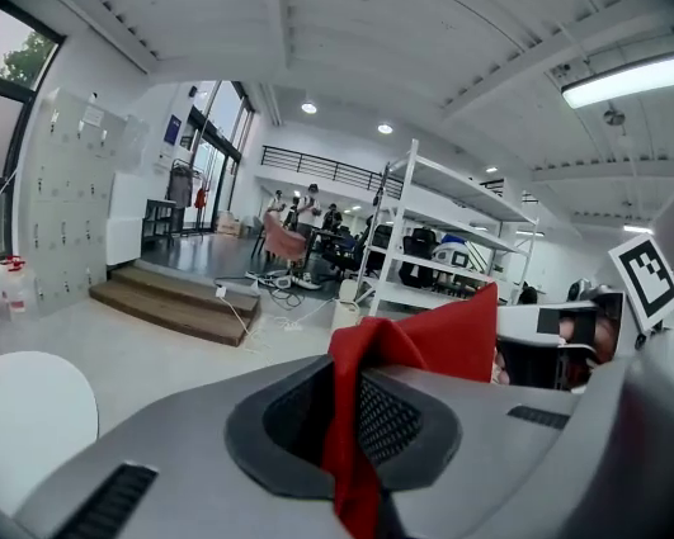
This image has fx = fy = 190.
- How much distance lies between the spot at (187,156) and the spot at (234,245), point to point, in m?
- 2.161 metres.
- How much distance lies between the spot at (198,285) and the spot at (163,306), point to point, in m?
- 0.461 metres.
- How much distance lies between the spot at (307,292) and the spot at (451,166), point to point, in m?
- 7.158 metres.
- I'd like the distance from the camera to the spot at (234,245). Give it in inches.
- 153.2 inches.
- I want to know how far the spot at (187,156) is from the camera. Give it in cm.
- 292.8 centimetres.
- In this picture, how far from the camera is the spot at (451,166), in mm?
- 5940 millimetres.
